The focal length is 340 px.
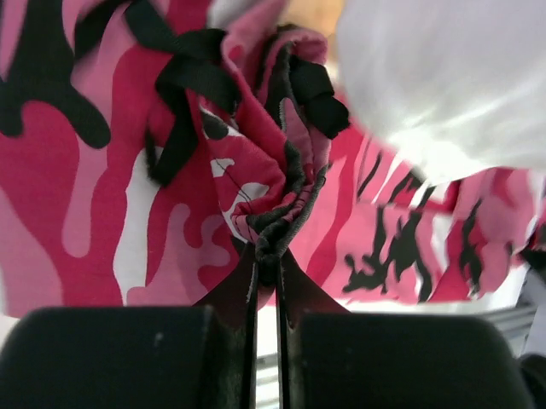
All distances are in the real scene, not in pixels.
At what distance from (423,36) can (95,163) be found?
206 mm

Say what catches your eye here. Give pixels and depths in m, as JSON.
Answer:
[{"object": "trousers", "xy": [85, 170], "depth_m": 0.222}]

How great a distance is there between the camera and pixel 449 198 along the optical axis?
0.42m

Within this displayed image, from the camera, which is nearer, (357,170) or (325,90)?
(325,90)

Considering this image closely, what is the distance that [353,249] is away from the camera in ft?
1.18

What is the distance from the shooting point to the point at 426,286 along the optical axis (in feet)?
1.35

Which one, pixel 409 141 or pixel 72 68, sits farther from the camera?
pixel 72 68

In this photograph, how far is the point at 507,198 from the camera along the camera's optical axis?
0.46 meters

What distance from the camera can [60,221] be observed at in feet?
0.72

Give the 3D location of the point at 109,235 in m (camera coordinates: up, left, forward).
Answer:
(-0.021, 0.117, 0.237)

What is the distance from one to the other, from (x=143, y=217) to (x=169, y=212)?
0.02 metres

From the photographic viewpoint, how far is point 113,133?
0.737 feet

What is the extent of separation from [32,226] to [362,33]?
0.22 meters

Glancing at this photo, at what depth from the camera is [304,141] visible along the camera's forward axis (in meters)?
0.15

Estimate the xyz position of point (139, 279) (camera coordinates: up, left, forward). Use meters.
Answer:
(-0.055, 0.102, 0.253)

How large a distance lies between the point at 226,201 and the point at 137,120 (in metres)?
0.12

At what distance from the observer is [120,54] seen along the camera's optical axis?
0.22m

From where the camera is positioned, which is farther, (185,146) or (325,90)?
(185,146)
